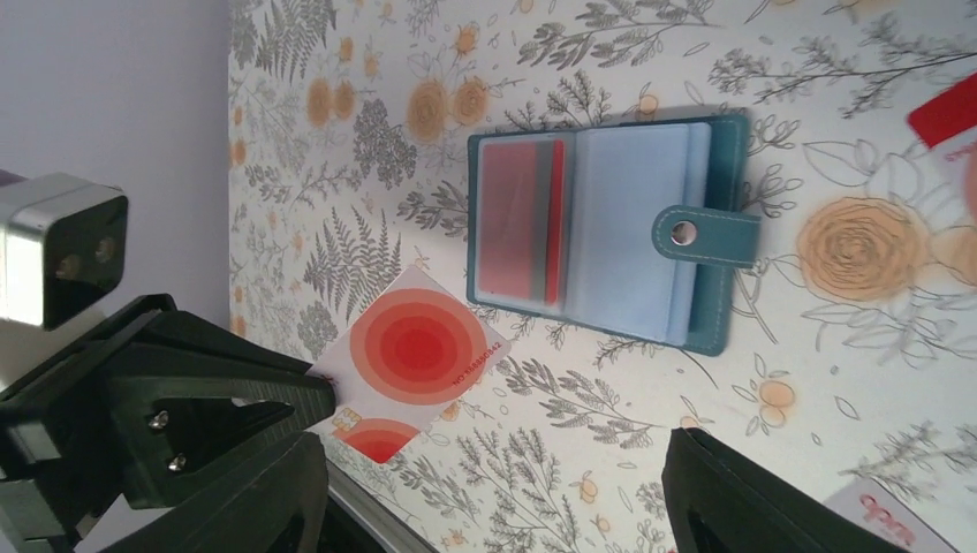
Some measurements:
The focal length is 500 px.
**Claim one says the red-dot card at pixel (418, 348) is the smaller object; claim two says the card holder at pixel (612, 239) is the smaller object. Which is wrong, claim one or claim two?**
claim two

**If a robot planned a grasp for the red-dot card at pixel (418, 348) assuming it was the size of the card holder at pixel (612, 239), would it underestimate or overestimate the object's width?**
overestimate

